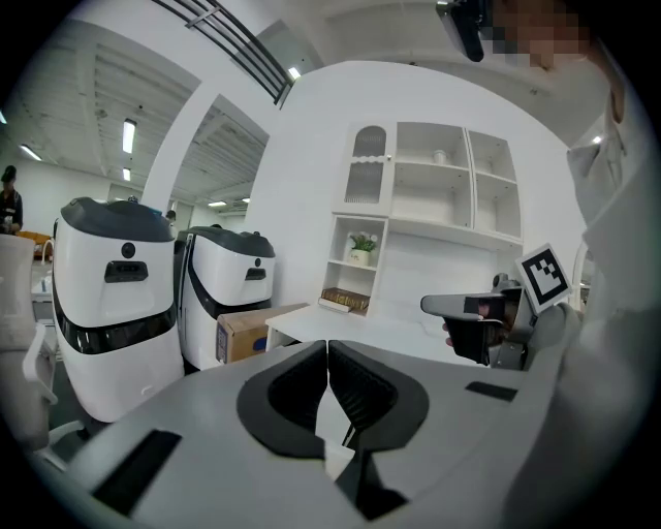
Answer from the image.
How much distance separates the camera from the spot at pixel (223,299), in m? Round it. Leave out the unit.
Answer:
0.71
From this vantage point, how far off is the spot at pixel (225,248), in m? Round it. Leave out the unit.
Answer:
0.71
what is distance of the spot at pixel (318,153) to the camera
(Unit: m) Round it. Leave out the unit.
Answer:
1.18
camera to the spot at pixel (278,203) distance pls
(Unit: m) Round it. Leave out the unit.
Answer:
1.33
